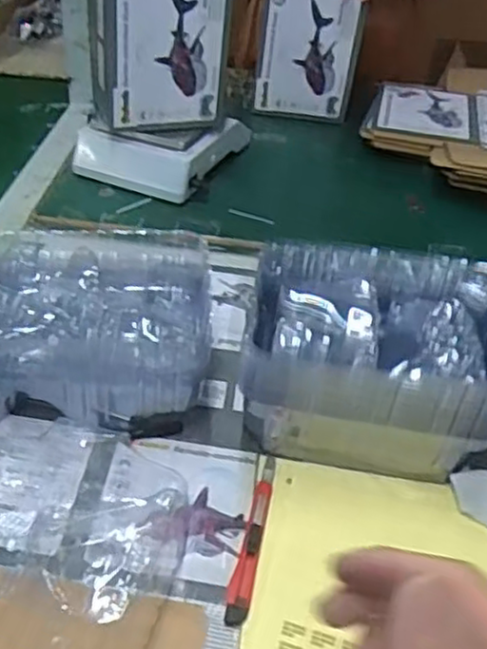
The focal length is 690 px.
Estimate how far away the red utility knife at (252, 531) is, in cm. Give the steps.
Opposite edges: (266, 457), (232, 627)
Actual size across the view: about 13.2 cm
Size in pixels = sqrt((266 - 232)^2 + (627 - 457)^2) = 173 px
Distance = focal length * actual size / size in pixels = 690 * 13.2 / 173 = 52.6 cm
